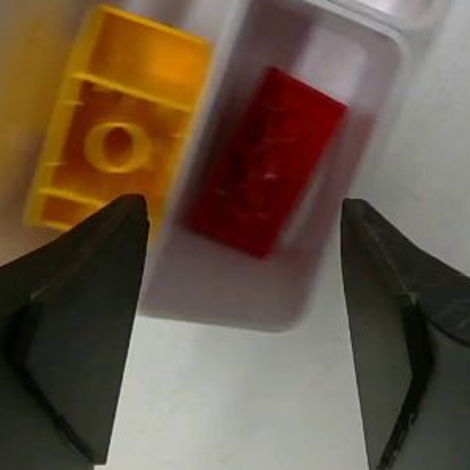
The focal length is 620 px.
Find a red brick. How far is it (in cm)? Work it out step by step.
Pixel: (267, 161)
Edges: (222, 244), (308, 86)
Span in the image = √((308 - 222)² + (244 - 86)²) = 180 px
Actual span ≈ 6.4 cm
Depth = focal length · actual span / span in the image = 620 · 6.4 / 180 = 22.0 cm
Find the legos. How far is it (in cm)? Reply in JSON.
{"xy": [119, 139], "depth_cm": 15.7}
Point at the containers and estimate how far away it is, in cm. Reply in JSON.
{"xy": [393, 43], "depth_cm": 16.8}
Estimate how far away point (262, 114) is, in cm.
21.5
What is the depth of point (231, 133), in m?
0.22
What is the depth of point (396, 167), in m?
0.25
